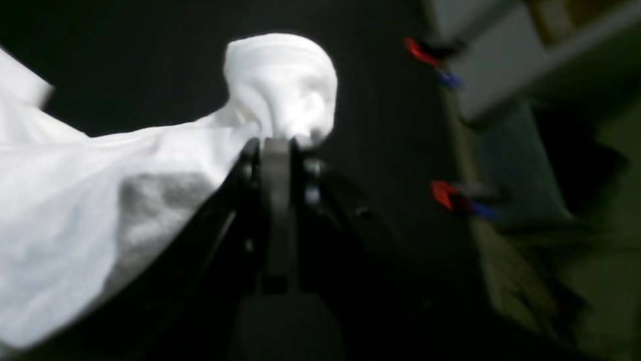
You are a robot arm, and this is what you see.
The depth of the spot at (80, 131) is 296 mm.
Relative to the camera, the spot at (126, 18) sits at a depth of 356 mm.
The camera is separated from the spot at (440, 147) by 579 mm.
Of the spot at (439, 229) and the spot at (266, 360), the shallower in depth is the spot at (266, 360).
